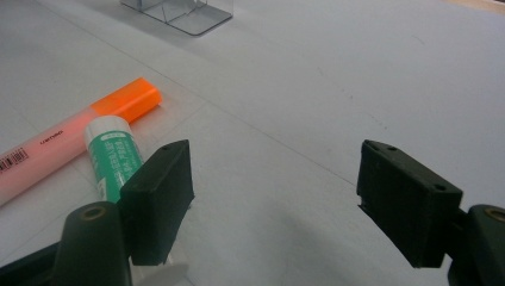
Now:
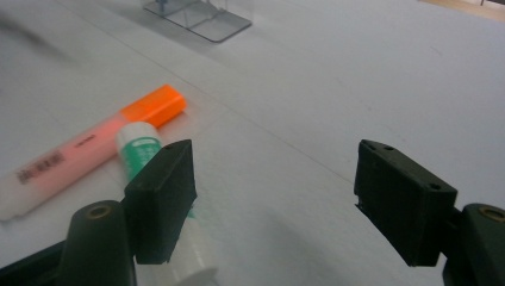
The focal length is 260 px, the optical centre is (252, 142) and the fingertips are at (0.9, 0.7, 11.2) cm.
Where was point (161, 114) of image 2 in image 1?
[134, 108]
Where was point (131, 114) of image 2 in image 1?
[102, 109]
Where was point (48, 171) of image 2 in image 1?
[10, 169]
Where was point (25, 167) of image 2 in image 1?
out of view
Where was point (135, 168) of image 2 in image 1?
[103, 163]
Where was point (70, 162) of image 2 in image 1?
[36, 160]
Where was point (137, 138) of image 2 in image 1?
[106, 132]
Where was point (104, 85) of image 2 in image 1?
[76, 80]
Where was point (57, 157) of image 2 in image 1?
[21, 155]
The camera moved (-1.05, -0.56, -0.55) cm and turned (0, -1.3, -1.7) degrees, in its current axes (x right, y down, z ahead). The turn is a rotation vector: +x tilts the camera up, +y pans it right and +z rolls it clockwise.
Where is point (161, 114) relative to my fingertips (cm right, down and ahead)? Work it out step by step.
Same point in image 1: (134, 108)
Lens distortion: small
Corrected for the turn = (134, 108) rotated by (0, 1.3, 1.7) degrees = (142, 105)
Parallax in x = 142 − 161 = -19 px
Pixels from centre = 142 − 252 = -110 px
Depth = (focal length × move right − pixels from centre × move ahead) / parallax = (260 × (-1.05) − (-110) × (-0.55)) / (-19) = (-273 − 60.5) / (-19) = -333.5 / (-19) = 17.6 cm
Right of the camera = (x − centre x) × depth / focal length = (161 − 252) × 17.6 / 260 = -6.2 cm
Down from the camera = (y − centre y) × depth / focal length = (114 − 142) × 17.6 / 260 = -1.9 cm
From the fingertips = (right, down, depth) − fingertips = (-6.2, -1.9, 17.6) − (0.9, 0.7, 11.2) = (-7.1, -2.6, 6.4) cm
If I closed now, would that point be between the fingertips? no
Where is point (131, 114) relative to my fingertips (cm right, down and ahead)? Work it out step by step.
Same point in image 1: (102, 109)
Lens distortion: small
Corrected for the turn = (102, 109) rotated by (0, 1.3, 1.7) degrees = (111, 105)
Parallax in x = 111 − 131 = -20 px
Pixels from centre = 111 − 252 = -141 px
Depth = (focal length × move right − pixels from centre × move ahead) / parallax = (260 × (-1.05) − (-141) × (-0.55)) / (-20) = (-273 − 77.55) / (-20) = -350.55 / (-20) = 17.5 cm
Right of the camera = (x − centre x) × depth / focal length = (131 − 252) × 17.5 / 260 = -8.1 cm
Down from the camera = (y − centre y) × depth / focal length = (114 − 142) × 17.5 / 260 = -1.9 cm
From the fingertips = (right, down, depth) − fingertips = (-8.1, -1.9, 17.5) − (0.9, 0.7, 11.2) = (-9.0, -2.6, 6.3) cm
If I closed now, would that point be between the fingertips? no
